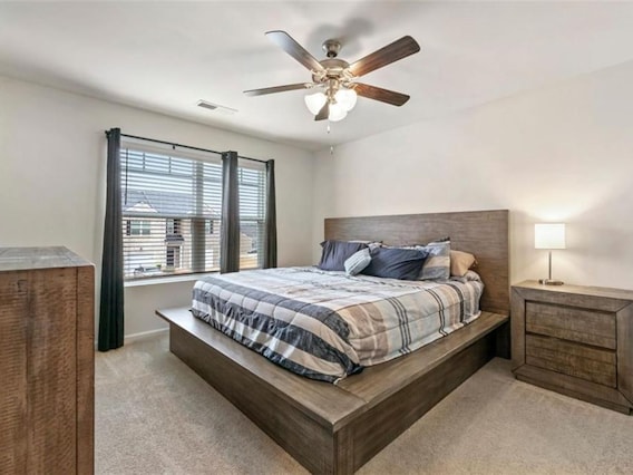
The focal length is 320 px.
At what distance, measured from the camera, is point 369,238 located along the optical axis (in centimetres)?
429

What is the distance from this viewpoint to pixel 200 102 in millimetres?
3291

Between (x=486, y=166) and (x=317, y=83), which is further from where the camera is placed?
(x=486, y=166)

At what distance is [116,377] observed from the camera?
2.61 meters

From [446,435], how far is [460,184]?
8.26 ft

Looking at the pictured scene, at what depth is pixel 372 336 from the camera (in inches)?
75.1

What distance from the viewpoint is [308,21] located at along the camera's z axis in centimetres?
204

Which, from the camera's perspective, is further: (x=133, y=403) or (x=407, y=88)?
(x=407, y=88)

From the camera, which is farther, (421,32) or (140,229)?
(140,229)

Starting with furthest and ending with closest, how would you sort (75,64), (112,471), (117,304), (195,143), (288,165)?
(288,165) > (195,143) > (117,304) > (75,64) > (112,471)

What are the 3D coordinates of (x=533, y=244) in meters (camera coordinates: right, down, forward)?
(2.04, 0.07, 2.98)

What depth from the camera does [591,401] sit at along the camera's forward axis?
2.22 metres

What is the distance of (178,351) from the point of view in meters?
2.98

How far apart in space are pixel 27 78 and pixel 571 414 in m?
5.05

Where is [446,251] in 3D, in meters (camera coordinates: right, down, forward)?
(1.31, 0.14, 3.19)

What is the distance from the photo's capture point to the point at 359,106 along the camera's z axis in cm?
339

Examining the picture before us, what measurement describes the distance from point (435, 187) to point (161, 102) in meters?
3.13

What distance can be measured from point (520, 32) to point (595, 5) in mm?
380

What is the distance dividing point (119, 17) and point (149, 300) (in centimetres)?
271

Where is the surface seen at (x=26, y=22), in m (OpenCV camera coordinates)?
(-1.89, -1.40, 2.11)

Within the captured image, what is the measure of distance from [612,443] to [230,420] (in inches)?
88.4

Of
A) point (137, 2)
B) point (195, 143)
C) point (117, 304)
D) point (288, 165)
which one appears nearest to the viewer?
point (137, 2)

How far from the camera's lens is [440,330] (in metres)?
2.44
